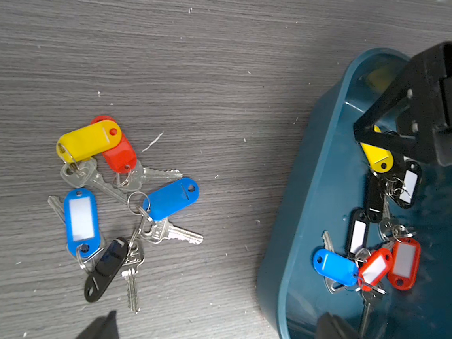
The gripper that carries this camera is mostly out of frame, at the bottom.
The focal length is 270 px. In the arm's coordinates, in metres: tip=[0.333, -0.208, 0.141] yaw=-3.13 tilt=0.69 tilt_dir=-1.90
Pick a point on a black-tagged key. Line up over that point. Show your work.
Black-tagged key: pixel (108, 264)
Going straight down, the gripper lands at: (169, 278)
Error right in the picture ≈ -0.046 m
Error up in the picture ≈ 0.013 m
Picture right, in the arm's axes = (cos(yaw), sin(yaw)) = (cos(-3.13), sin(-3.13)) = (-1.000, -0.012)
Picture up, in the arm's axes = (-sin(yaw), cos(yaw)) = (0.012, -1.000)
Move = error right × picture right + error up × picture up = -0.046 × (-1.000, -0.012) + 0.013 × (0.012, -1.000) = (0.046, -0.012) m
Goal = tip + move = (0.333, -0.208) + (0.046, -0.012) = (0.379, -0.220) m
Distance to move = √(0.046² + (-0.012)²) = 0.048 m
Lined up already (within 0.02 m)? 0.048 ≥ 0.02, so no
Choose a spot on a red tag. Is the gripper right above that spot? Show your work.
Red tag: pixel (407, 251)
Going straight down, the gripper lands at: (169, 278)
Error right in the picture ≈ 0.227 m
Error up in the picture ≈ 0.016 m
Picture right, in the arm's axes = (cos(yaw), sin(yaw)) = (cos(-3.13), sin(-3.13)) = (-1.000, -0.012)
Picture up, in the arm's axes = (-sin(yaw), cos(yaw)) = (0.012, -1.000)
Move = error right × picture right + error up × picture up = 0.227 × (-1.000, -0.012) + 0.016 × (0.012, -1.000) = (-0.227, -0.019) m
Goal = tip + move = (0.333, -0.208) + (-0.227, -0.019) = (0.106, -0.227) m
Distance to move = √((-0.227)² + (-0.019)²) = 0.228 m
Lined up (within 0.02 m)? 0.228 ≥ 0.02, so no
